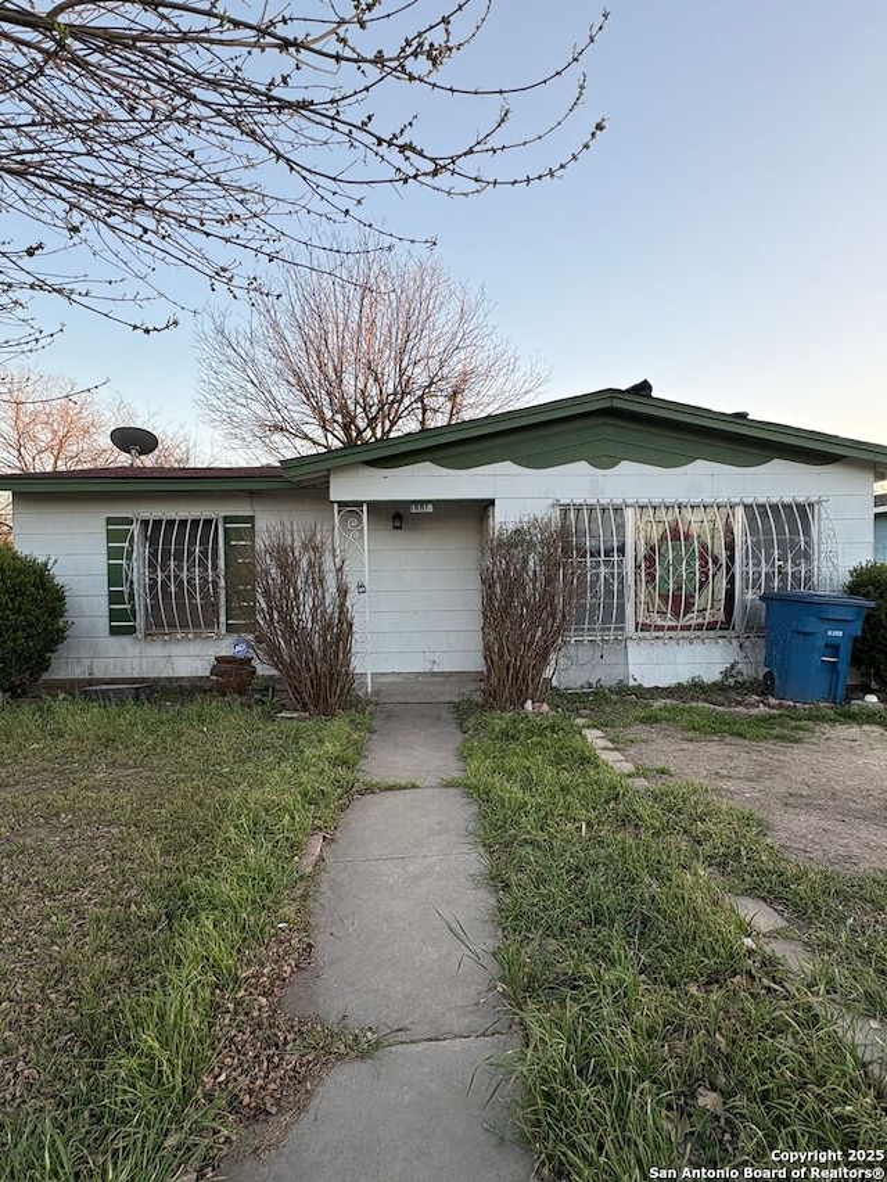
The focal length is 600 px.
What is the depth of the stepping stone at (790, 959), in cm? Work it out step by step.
Opposite edges: (762, 938), (809, 975)
True span ≈ 20.4 cm
Span in pixels = √((809 - 762)² + (975 - 938)²) = 60 px
Depth = focal length × true span / span in pixels = 600 × 20.4 / 60 = 204.0 cm
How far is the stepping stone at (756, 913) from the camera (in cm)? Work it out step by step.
Opposite edges: (734, 896), (776, 932)
True span ≈ 21.4 cm
Span in pixels = √((776 - 734)² + (932 - 896)²) = 55 px
Depth = focal length × true span / span in pixels = 600 × 21.4 / 55 = 233.5 cm
